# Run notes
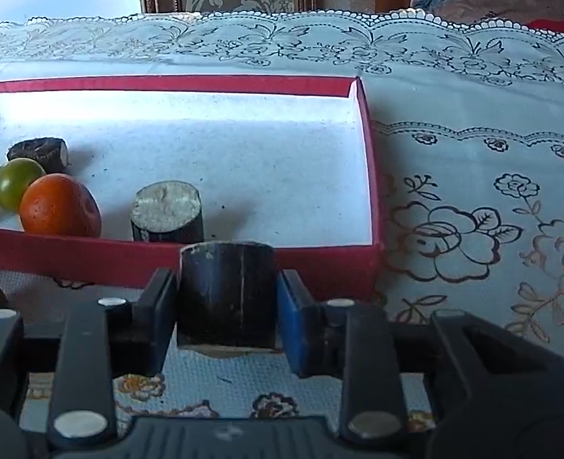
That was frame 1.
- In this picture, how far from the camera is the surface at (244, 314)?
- The camera is 0.128 meters from the surface at (244, 314).
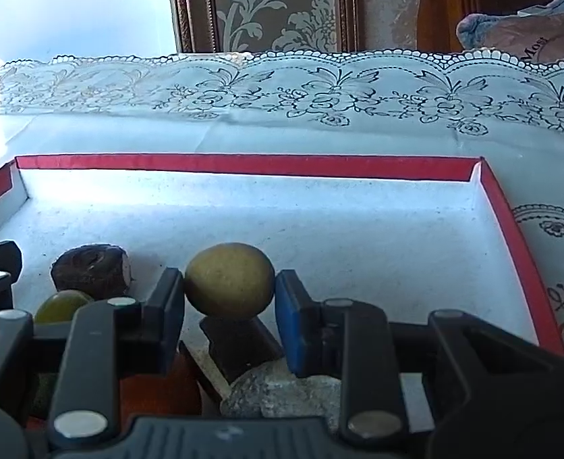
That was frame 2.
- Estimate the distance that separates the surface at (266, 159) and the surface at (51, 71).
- Around 0.498 meters.
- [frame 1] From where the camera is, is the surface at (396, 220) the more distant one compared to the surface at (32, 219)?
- Yes.
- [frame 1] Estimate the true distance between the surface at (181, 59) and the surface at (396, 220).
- Just about 0.330 meters.
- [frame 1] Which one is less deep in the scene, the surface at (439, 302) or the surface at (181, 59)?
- The surface at (439, 302), it seems.
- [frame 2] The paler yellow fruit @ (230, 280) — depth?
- The depth is 0.142 meters.
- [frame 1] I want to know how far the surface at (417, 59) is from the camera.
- The camera is 0.484 meters from the surface at (417, 59).
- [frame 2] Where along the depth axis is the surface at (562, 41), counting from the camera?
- About 0.919 meters from the camera.
